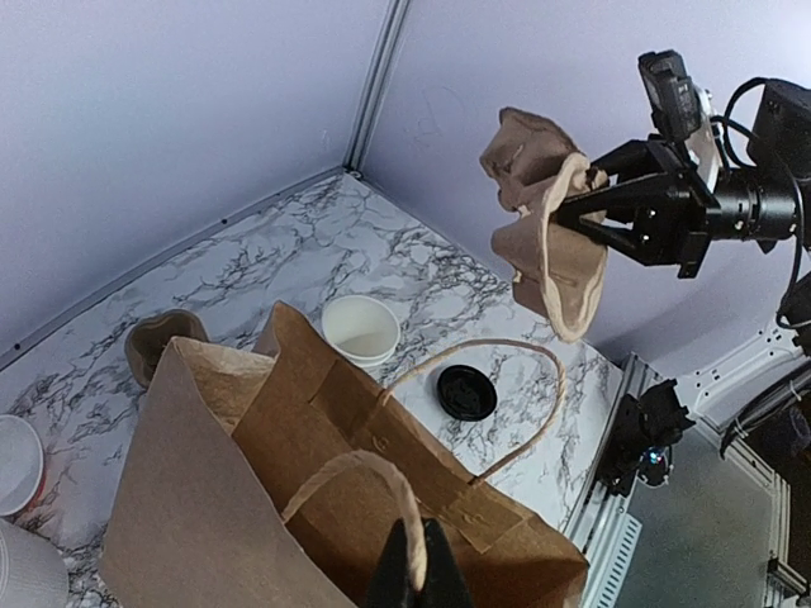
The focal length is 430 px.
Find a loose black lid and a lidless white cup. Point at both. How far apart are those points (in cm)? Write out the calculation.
Loose black lid: pixel (466, 393), depth ≈ 60.0 cm
Lidless white cup: pixel (361, 329), depth ≈ 47.0 cm
Difference in the image plane ≈ 16.4 cm
Depth difference = 60.0 - 47.0 = 13.0 cm
Total distance = √(difference in the image plane² + depth difference²) = √(16.4² + 13.0²) = 20.9 cm
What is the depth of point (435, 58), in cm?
70.4
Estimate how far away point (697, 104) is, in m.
0.193
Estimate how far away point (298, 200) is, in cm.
77.1
